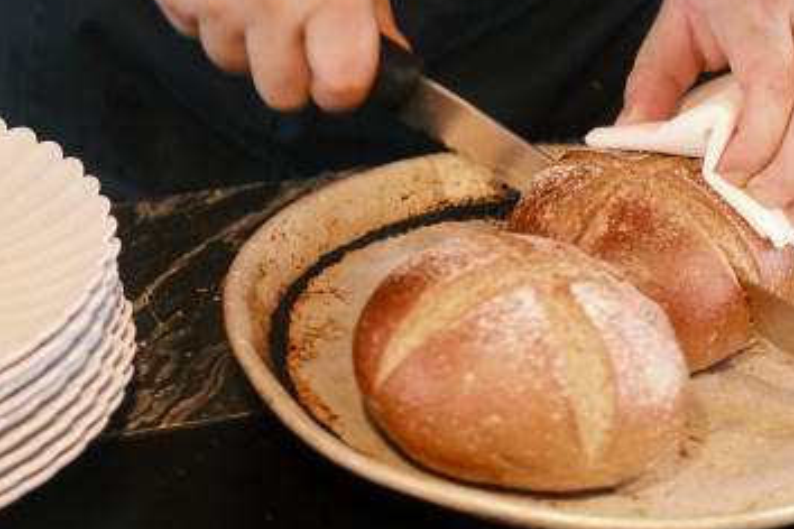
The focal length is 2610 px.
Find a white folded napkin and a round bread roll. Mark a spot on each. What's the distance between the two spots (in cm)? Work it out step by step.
White folded napkin: pixel (707, 146), depth ≈ 102.9 cm
Round bread roll: pixel (519, 366), depth ≈ 89.6 cm
Offset across the image ≈ 9.9 cm
Depth offset = 102.9 - 89.6 = 13.3 cm
Total distance = √(offset across the image² + depth offset²) = √(9.9² + 13.3²) = 16.6 cm
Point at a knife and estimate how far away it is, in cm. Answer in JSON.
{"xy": [763, 305], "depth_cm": 98.0}
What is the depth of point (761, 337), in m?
0.994
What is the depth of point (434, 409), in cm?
89.2
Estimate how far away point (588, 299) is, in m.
0.920
